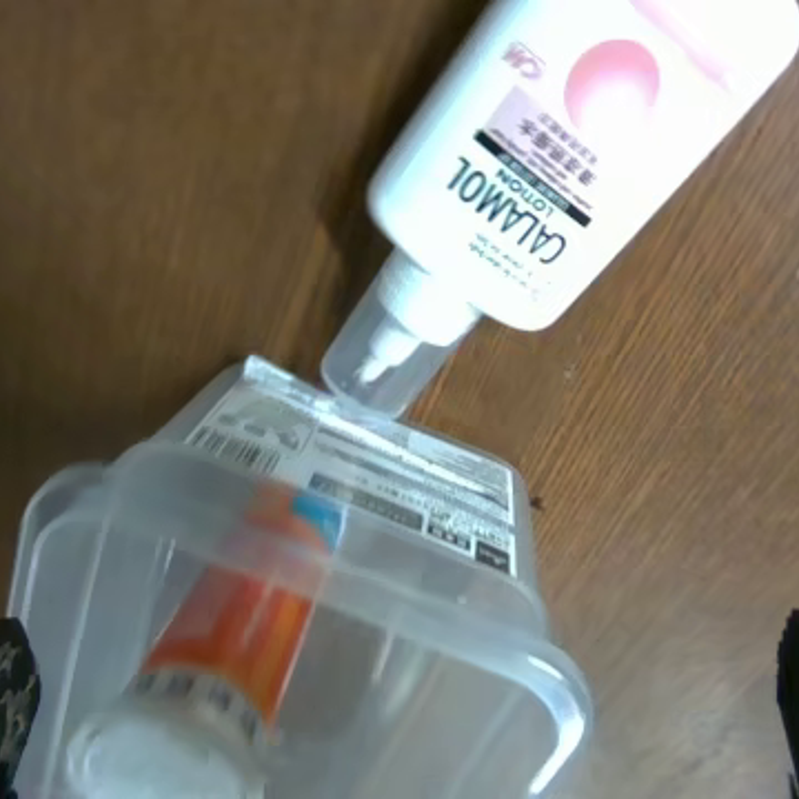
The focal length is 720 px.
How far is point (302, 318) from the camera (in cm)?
23.2
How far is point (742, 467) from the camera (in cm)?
23.0
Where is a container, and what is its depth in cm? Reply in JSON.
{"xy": [438, 709], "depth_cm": 15.9}
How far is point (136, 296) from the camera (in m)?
0.24
